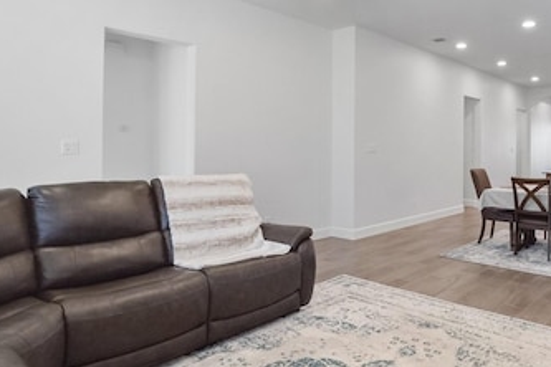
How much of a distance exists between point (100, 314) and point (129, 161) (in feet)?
10.2

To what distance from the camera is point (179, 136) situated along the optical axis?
4.85 meters

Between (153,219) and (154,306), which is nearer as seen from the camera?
(154,306)

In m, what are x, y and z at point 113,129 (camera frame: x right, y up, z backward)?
(-1.71, 0.63, -5.17)

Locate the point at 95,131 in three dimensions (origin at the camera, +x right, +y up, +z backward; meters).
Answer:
(-1.50, 0.48, -4.11)

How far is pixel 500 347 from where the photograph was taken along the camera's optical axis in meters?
2.52

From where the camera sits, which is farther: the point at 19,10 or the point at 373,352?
the point at 19,10

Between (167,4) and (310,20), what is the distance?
6.09 ft

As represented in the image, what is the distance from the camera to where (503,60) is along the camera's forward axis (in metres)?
6.90

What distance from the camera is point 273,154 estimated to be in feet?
17.4

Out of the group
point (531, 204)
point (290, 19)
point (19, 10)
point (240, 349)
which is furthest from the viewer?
point (290, 19)

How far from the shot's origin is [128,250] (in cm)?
296

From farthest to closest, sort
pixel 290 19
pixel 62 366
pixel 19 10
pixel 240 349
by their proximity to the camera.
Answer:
pixel 290 19
pixel 19 10
pixel 240 349
pixel 62 366

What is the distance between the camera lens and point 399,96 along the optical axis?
20.5ft

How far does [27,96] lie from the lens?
12.4ft

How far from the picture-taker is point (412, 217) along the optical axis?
21.8ft

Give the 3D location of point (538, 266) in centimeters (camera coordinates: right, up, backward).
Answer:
(272, -87, -409)

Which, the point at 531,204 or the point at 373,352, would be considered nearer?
the point at 373,352

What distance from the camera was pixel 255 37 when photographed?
16.6 feet

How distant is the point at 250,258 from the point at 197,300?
45 cm

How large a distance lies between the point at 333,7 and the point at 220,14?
1.27 metres

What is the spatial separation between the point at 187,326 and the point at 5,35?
8.73 ft

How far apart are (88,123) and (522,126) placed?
977cm
